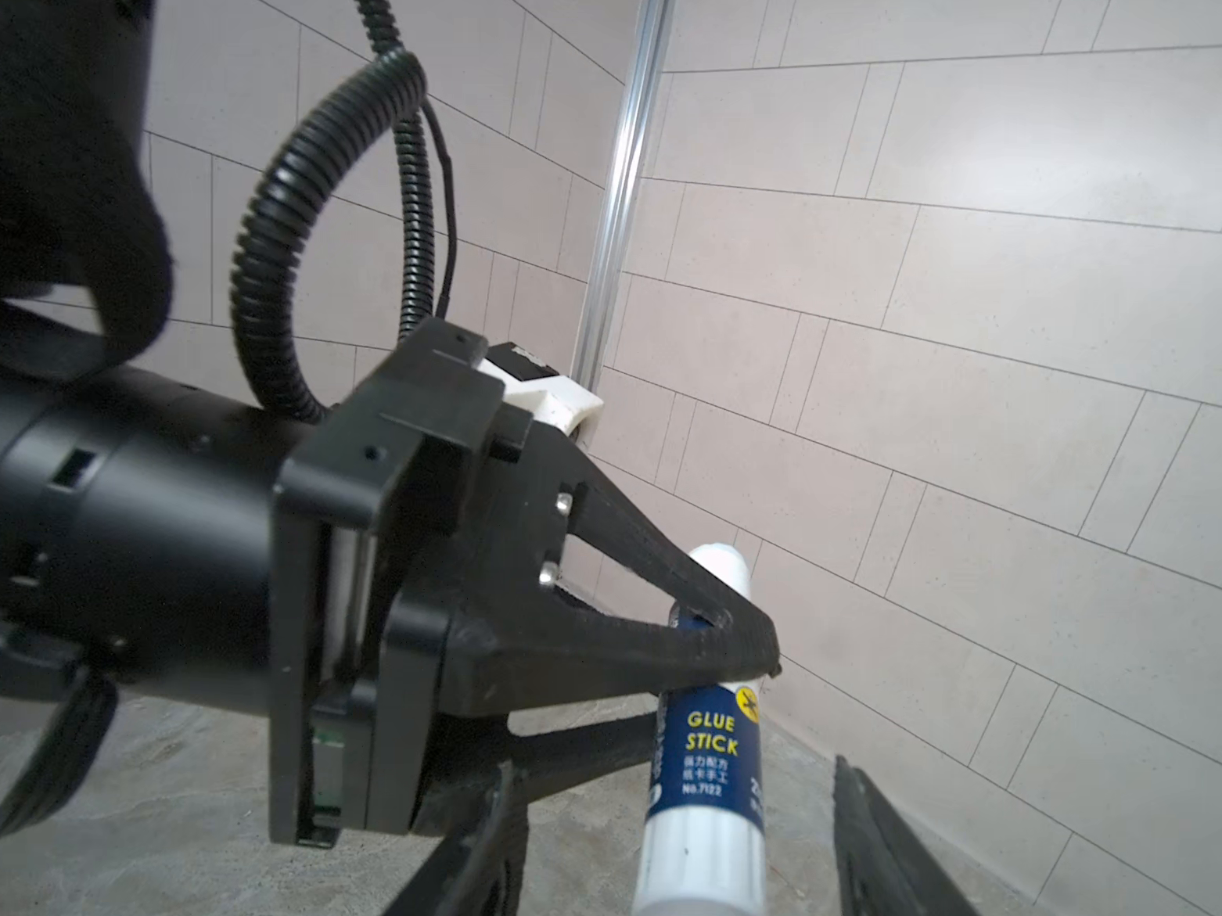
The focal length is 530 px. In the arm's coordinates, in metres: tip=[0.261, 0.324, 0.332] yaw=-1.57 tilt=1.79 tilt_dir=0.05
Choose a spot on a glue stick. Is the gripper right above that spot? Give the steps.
Glue stick: pixel (708, 756)
Going straight down, the gripper lands at: (651, 872)
Offset right in the image ≈ 0.009 m
Offset up in the image ≈ 0.018 m
Image right, in the arm's axes = (cos(yaw), sin(yaw)) = (cos(-1.57), sin(-1.57)) = (0.001, -1.000)
Image up, in the arm's axes = (-sin(yaw), cos(yaw)) = (1.000, 0.001)
Move = offset right × image right + offset up × image up = 0.009 × (0.001, -1.000) + 0.018 × (1.000, 0.001) = (0.018, -0.009) m
Target = tip + move = (0.261, 0.324) + (0.018, -0.009) = (0.279, 0.315) m
Distance to move = √(0.018² + (-0.009)²) = 0.02012 m
Lined up (within 0.02 m)? 0.02012 ≥ 0.02, so no
